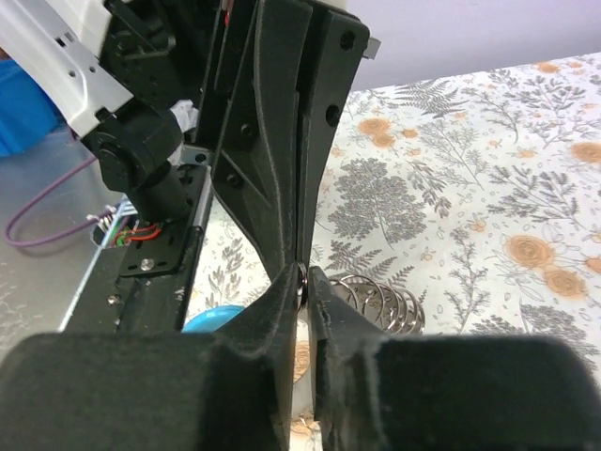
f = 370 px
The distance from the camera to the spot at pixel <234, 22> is 15.6 centimeters.
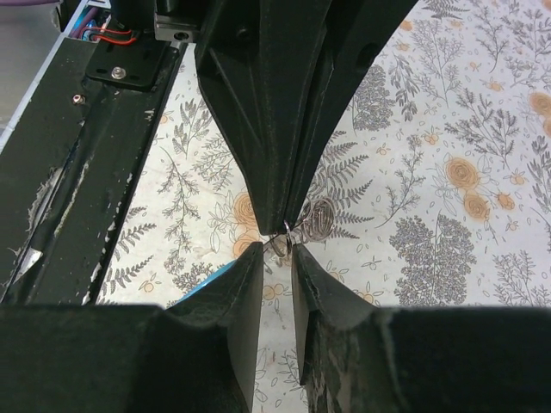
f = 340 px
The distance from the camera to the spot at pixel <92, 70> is 35.1 centimeters.
